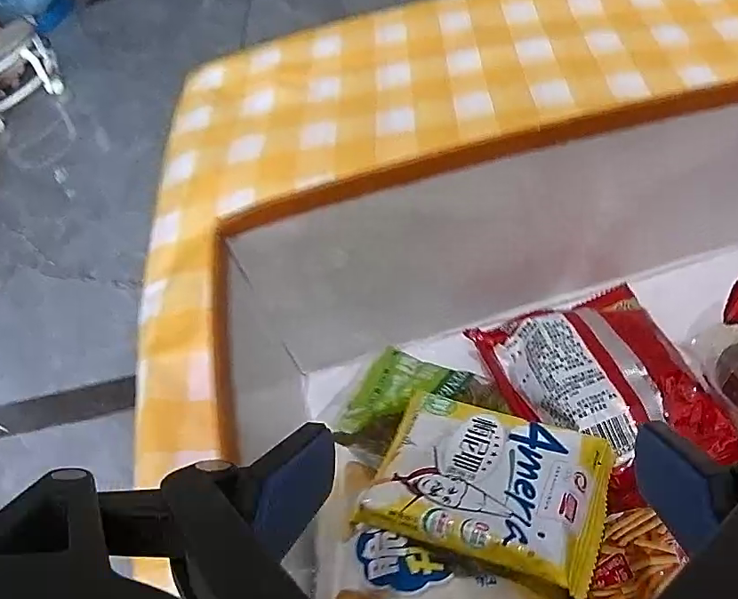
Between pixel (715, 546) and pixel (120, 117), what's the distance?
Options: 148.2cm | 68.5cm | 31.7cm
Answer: 148.2cm
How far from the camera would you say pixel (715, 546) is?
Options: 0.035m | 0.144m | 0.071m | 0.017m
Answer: 0.071m
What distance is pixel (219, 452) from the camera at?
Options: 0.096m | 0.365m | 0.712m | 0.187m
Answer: 0.187m
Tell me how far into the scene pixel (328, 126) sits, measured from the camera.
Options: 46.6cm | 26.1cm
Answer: 46.6cm
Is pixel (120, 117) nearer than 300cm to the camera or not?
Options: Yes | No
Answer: Yes
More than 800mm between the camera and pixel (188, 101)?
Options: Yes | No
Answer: No
